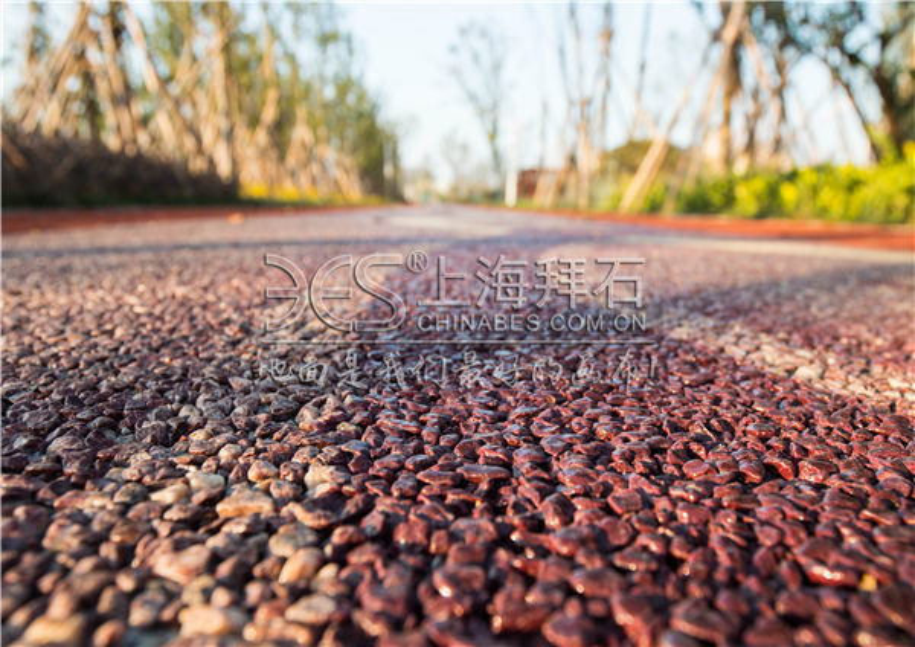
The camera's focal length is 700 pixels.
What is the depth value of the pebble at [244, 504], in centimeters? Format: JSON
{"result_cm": 14.0}

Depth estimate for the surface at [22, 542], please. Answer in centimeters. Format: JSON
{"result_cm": 12.9}

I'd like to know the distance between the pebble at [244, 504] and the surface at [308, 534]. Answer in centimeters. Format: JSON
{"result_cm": 1.6}

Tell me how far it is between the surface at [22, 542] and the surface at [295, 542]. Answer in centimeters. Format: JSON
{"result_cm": 5.0}

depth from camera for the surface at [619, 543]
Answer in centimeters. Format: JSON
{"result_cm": 13.2}

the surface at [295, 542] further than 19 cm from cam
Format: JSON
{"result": false}

